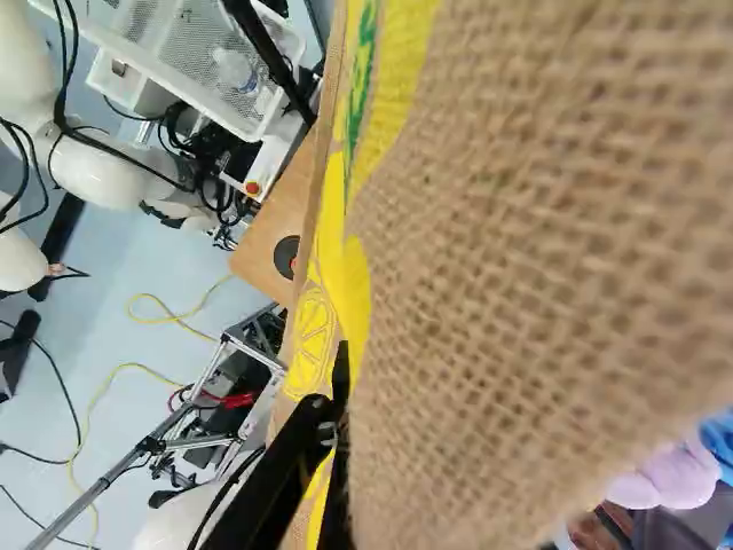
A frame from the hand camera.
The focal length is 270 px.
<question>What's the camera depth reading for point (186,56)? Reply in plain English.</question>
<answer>Roughly 0.579 meters.</answer>
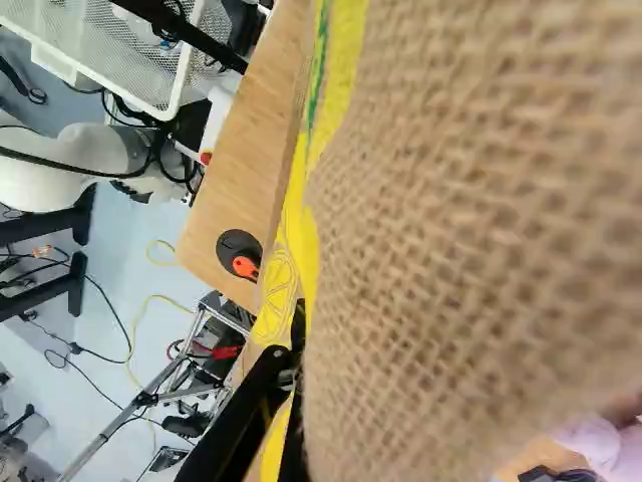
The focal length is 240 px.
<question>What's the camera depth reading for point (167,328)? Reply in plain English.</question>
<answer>Roughly 1.548 meters.</answer>
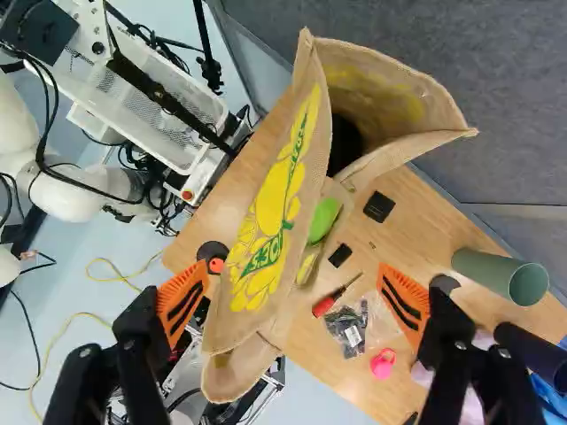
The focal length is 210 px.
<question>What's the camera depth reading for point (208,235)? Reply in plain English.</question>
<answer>Roughly 0.563 meters.</answer>
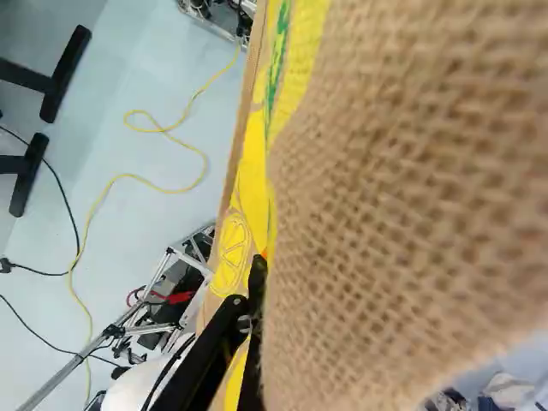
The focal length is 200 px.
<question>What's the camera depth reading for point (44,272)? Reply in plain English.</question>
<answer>Roughly 1.327 meters.</answer>
